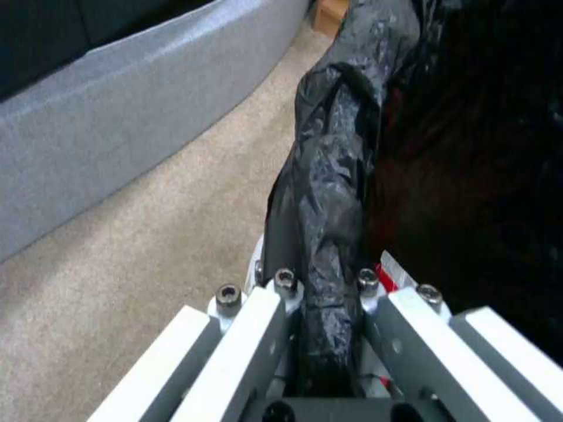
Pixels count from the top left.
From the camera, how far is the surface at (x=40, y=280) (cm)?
It's 42.4 centimeters away.
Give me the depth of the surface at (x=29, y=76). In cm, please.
34.1 centimeters or so.
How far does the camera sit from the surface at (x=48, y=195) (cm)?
Close to 41.8 centimeters.
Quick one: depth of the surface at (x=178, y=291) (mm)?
455 millimeters or so.
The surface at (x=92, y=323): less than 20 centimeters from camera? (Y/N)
N
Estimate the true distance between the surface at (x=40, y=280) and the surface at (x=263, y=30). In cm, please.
Roughly 53.6 centimeters.
